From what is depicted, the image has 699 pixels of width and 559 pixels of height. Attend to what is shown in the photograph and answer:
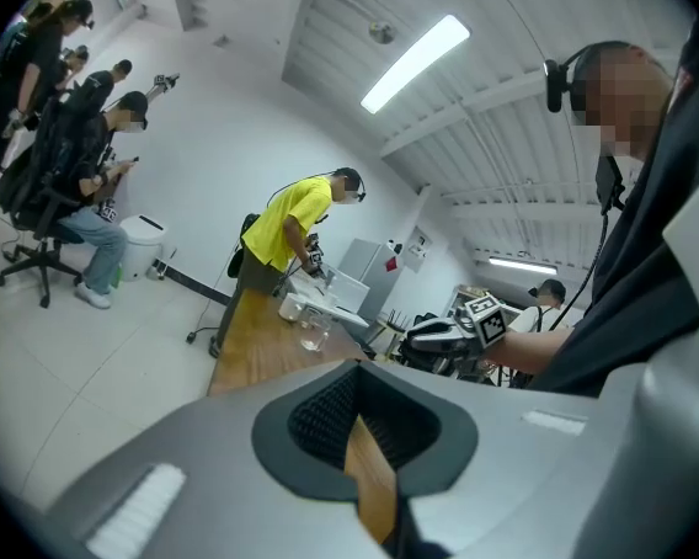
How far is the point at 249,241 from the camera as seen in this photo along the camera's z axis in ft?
3.344

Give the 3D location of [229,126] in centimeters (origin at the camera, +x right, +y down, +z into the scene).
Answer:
(-139.3, -171.5, 150.8)

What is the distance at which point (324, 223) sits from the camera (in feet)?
7.277

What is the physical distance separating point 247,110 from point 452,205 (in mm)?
3284

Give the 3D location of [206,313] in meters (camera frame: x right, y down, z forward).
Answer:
(-1.473, 0.367, 1.649)

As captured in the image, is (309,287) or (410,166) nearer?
(309,287)

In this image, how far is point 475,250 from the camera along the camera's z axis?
360.8 cm

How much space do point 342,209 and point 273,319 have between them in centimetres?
189.0

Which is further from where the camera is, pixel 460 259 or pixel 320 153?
pixel 460 259

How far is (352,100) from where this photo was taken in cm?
171.5

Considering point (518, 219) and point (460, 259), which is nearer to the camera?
point (518, 219)

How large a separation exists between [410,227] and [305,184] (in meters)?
1.919

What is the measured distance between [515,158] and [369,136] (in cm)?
185.6

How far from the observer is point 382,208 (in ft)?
8.159

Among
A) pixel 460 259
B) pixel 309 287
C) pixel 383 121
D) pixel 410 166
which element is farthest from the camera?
pixel 460 259

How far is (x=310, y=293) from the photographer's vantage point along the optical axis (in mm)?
1414

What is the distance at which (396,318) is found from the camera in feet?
9.522

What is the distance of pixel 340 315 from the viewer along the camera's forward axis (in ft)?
4.353

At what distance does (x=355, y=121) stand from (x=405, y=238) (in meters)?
1.804

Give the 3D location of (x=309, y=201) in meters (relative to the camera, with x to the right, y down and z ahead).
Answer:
(-0.230, -0.441, 0.987)

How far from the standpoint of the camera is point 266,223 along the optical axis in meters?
1.032

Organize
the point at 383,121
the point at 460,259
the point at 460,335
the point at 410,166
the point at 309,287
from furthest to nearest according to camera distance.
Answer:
the point at 460,259 > the point at 410,166 > the point at 383,121 > the point at 309,287 > the point at 460,335

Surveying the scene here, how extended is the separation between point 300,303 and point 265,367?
0.370 meters
